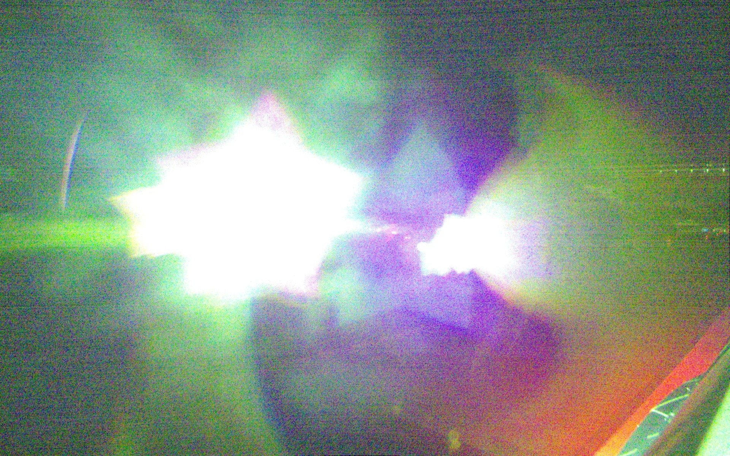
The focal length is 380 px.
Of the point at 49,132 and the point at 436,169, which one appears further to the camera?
the point at 436,169

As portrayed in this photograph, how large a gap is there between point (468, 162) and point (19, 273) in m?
37.8

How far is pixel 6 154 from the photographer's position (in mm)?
26308

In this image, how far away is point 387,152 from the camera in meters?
44.3

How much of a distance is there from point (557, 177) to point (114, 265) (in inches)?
1680

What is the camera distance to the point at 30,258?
27.1 ft

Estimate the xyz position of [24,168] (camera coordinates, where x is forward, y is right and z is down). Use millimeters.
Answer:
(26115, -23226, -3660)

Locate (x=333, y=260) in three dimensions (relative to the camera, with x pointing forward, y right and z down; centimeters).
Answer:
(1239, -88, 117)

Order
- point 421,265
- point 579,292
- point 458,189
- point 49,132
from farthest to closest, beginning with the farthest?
point 458,189
point 49,132
point 421,265
point 579,292

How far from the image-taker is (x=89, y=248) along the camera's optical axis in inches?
357

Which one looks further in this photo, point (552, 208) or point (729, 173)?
point (729, 173)

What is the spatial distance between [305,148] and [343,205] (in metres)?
11.3

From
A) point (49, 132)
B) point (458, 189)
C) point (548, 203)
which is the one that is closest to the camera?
point (49, 132)

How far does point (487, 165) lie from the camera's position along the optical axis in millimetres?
39876

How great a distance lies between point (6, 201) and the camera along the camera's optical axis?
26505 mm

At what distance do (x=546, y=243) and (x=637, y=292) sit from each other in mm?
15461

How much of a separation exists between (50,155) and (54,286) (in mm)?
29879

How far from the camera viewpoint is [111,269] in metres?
8.62

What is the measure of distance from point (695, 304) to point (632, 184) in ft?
146

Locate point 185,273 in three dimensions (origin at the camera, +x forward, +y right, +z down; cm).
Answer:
(946, -437, 121)

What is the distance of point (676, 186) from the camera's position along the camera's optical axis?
1658 inches

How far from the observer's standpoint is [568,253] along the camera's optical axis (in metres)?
19.1

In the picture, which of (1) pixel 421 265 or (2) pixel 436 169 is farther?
(2) pixel 436 169
